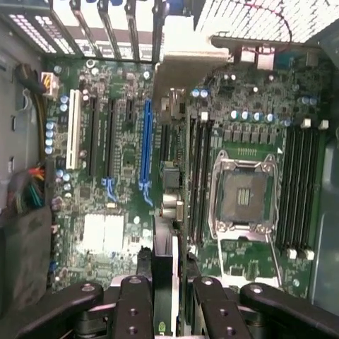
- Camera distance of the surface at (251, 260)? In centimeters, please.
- ~33 centimeters
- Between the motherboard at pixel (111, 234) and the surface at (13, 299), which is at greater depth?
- the motherboard at pixel (111, 234)
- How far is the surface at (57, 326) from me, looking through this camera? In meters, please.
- ~0.08 meters
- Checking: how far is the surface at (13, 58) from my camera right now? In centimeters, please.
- ~24 centimeters
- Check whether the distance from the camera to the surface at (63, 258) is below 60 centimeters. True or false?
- true
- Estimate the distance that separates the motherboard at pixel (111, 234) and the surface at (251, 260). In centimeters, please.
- ~17 centimeters
